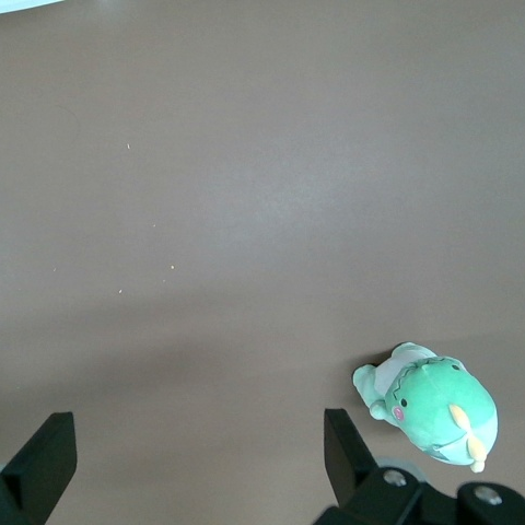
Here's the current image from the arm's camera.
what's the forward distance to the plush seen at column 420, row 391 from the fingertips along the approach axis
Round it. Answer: 27 centimeters
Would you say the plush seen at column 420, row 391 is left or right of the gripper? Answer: right
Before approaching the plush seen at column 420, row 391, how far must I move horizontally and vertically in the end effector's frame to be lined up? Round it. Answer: right 22 centimeters and down 10 centimeters
